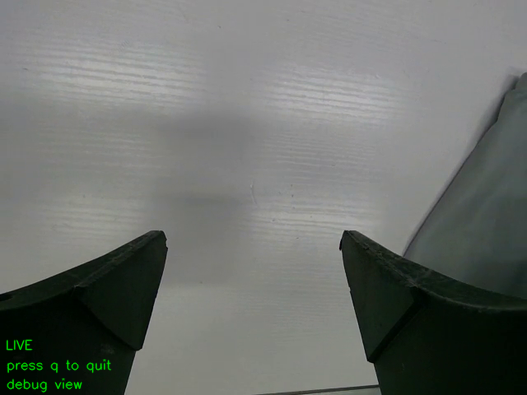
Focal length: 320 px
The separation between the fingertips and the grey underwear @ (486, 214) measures 24.8 cm.
